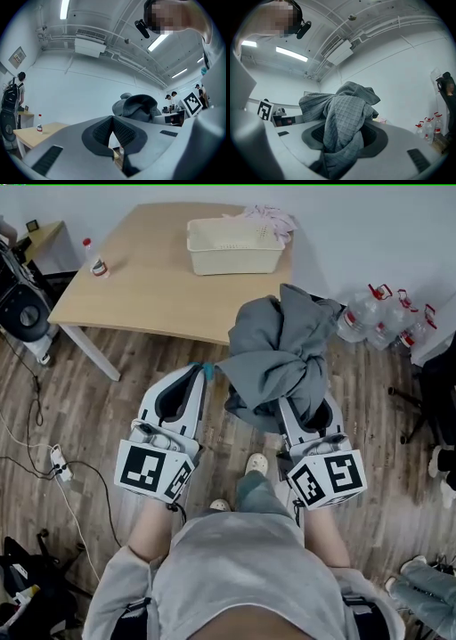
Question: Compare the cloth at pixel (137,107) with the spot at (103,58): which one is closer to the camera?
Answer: The cloth at pixel (137,107).

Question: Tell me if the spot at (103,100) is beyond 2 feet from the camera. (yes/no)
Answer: Yes.

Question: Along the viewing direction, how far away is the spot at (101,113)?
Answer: 4.4 feet.

